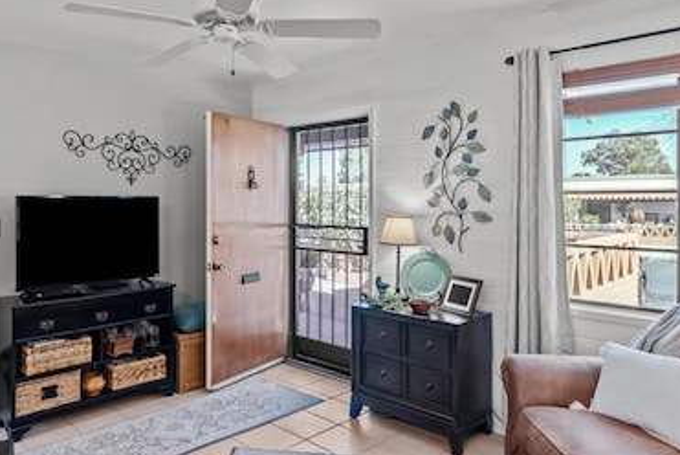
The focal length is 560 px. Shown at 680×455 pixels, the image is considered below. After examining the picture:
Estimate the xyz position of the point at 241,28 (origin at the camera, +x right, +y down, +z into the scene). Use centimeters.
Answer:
(-47, -94, 251)

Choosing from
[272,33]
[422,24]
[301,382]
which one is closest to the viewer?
[272,33]

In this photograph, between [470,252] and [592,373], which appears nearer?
[592,373]

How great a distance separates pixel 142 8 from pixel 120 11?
675 mm

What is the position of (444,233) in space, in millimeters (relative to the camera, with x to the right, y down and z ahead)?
(644, 28, 3763)

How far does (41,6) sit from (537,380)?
3.03m

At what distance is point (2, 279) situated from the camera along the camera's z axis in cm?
332

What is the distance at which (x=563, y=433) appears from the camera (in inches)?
95.1

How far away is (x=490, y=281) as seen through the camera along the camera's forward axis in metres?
3.60

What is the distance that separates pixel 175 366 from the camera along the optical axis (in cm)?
393

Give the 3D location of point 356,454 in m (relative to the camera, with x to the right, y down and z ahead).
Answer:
(0.06, 1.23, 3.24)

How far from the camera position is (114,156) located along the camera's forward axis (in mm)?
3853

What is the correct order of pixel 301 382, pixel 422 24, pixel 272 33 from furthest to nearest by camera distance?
pixel 301 382, pixel 422 24, pixel 272 33

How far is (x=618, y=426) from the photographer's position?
8.18ft

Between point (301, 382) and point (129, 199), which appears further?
point (301, 382)

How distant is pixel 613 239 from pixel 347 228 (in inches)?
73.6

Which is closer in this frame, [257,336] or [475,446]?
[475,446]

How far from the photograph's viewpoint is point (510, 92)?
343 centimetres

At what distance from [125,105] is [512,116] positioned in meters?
2.64

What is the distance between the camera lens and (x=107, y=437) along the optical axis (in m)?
3.20

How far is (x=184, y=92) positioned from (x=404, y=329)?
2.50 metres

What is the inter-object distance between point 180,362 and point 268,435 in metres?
0.94

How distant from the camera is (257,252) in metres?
4.39
